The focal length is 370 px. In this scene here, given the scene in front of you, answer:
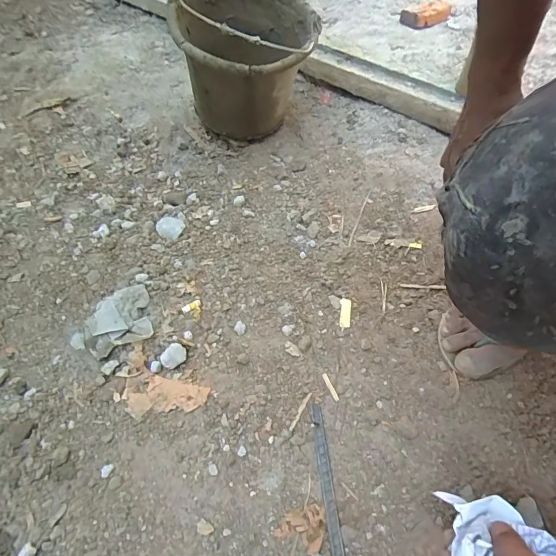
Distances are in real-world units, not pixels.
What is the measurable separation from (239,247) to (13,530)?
0.476 m

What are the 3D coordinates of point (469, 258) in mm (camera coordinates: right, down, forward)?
(96, -10, 187)

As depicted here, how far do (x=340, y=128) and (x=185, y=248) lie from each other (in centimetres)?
45.6

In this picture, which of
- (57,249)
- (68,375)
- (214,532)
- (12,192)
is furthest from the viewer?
(12,192)

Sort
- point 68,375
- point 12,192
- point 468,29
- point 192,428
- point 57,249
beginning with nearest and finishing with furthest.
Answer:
point 192,428, point 68,375, point 57,249, point 12,192, point 468,29

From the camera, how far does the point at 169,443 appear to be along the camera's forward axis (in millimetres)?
477

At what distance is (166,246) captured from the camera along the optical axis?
679 millimetres

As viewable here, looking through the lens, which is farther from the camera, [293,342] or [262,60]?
[262,60]

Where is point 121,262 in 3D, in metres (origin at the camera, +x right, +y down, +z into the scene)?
(-0.279, -0.027, 0.662)

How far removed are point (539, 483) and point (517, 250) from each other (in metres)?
0.413

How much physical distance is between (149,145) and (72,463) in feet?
2.146

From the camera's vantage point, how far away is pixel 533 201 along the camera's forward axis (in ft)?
0.525

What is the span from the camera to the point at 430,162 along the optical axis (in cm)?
73.3

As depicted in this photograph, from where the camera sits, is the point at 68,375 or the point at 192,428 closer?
the point at 192,428

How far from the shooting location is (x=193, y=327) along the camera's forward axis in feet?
1.893

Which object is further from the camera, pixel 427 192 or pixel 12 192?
pixel 12 192

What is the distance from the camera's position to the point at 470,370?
0.496 m

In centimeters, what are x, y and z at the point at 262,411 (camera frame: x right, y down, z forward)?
(-2.1, 17.7, 49.4)

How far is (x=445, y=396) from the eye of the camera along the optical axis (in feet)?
1.612

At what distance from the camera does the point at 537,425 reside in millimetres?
464

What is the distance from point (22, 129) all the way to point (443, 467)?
112.4 centimetres

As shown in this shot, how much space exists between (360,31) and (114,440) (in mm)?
1287

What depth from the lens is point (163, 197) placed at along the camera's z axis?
0.751 metres
